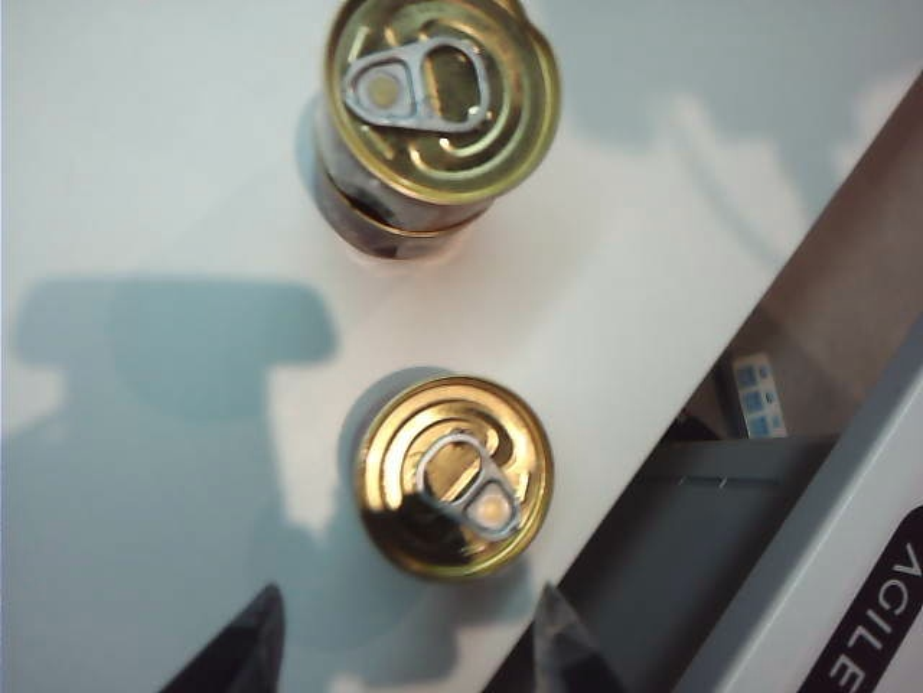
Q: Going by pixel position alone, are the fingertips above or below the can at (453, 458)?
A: Below.
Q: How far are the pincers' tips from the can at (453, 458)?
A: Around 0.082 m.
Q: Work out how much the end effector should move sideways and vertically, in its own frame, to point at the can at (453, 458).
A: 0.003 m to the right and 0.032 m down.
